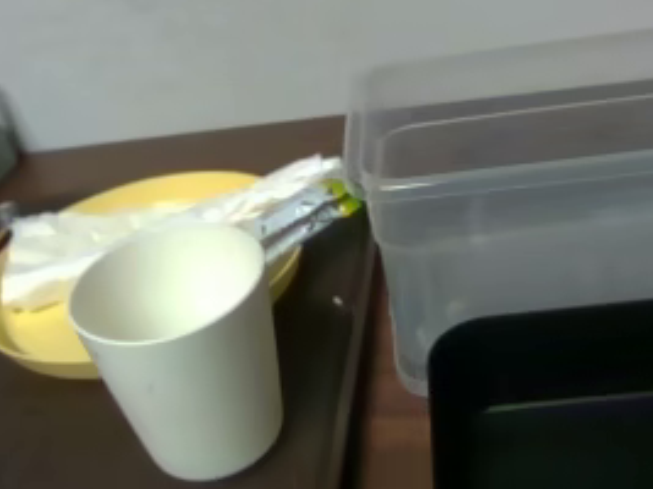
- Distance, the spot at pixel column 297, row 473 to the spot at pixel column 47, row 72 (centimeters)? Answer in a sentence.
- The estimated distance from the spot at pixel column 47, row 72 to the spot at pixel column 297, row 473 is 43.8 cm.
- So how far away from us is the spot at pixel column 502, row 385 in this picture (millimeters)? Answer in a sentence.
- Looking through the camera, the spot at pixel column 502, row 385 is about 323 mm away.
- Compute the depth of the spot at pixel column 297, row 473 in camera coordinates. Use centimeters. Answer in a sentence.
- Looking through the camera, the spot at pixel column 297, row 473 is about 31.9 cm away.
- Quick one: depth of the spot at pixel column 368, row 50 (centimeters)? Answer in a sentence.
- The depth of the spot at pixel column 368, row 50 is 59.1 cm.
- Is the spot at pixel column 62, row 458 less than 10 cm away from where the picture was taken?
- no
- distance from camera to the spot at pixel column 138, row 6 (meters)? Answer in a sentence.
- From the viewpoint of this photo, the spot at pixel column 138, row 6 is 0.593 m away.
